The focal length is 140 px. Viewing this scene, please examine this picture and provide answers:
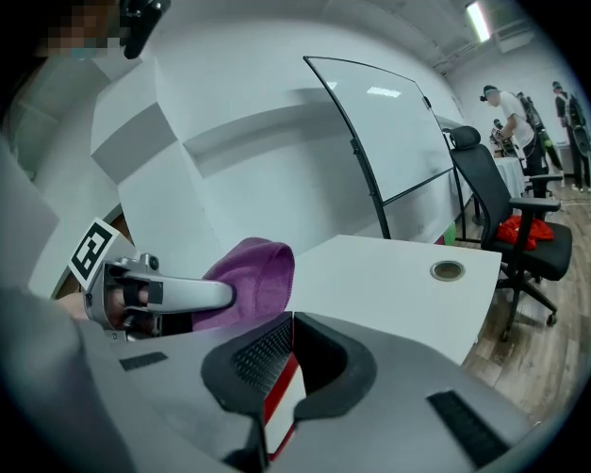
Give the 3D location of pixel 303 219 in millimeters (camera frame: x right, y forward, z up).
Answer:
(43, 804, 99)

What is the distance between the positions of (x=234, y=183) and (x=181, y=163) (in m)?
0.276

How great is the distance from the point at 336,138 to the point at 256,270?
102.0cm

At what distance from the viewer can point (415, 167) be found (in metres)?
0.623

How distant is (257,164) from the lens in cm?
71.6

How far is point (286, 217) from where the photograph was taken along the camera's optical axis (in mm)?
779

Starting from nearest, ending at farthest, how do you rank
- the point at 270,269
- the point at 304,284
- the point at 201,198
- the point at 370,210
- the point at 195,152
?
the point at 270,269 < the point at 304,284 < the point at 201,198 < the point at 195,152 < the point at 370,210

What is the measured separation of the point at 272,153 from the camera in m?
0.730

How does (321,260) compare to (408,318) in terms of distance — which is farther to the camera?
(321,260)

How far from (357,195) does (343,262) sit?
25.87 inches

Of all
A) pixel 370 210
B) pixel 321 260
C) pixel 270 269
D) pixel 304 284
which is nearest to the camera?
pixel 270 269

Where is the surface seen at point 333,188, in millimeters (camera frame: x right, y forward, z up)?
(232, 839, 294)

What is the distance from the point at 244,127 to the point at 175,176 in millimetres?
421

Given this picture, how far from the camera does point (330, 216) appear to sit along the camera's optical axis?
0.847m

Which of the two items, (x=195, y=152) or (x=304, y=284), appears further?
(x=195, y=152)

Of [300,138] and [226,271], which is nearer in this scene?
[226,271]

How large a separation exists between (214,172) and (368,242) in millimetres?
794

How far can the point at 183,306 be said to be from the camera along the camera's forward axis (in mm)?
96

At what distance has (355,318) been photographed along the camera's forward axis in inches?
7.95

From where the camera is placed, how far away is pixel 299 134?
75.7 centimetres

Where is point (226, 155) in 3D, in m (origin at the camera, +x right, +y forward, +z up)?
(-0.371, 0.668, 0.437)

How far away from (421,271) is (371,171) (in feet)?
1.580

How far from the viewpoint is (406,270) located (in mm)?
242
